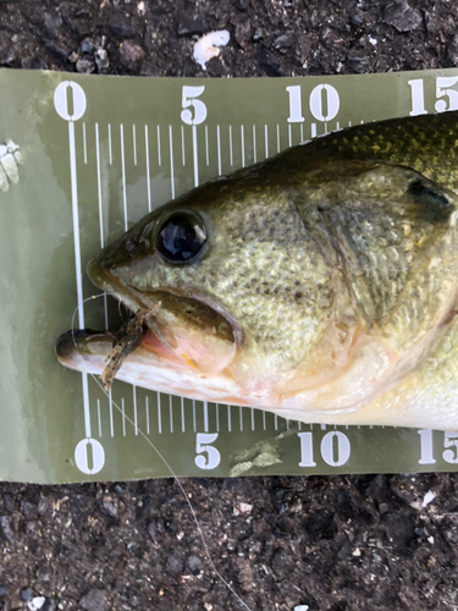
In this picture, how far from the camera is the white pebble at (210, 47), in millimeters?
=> The depth is 257 millimeters.
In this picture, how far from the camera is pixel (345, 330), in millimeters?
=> The depth is 195 millimeters.
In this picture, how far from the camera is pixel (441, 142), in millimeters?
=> The depth is 206 millimeters.
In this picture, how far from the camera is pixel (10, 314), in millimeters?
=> The depth is 249 millimeters.
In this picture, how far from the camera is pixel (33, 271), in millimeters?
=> The depth is 249 millimeters.
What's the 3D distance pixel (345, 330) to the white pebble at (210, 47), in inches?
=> 5 inches
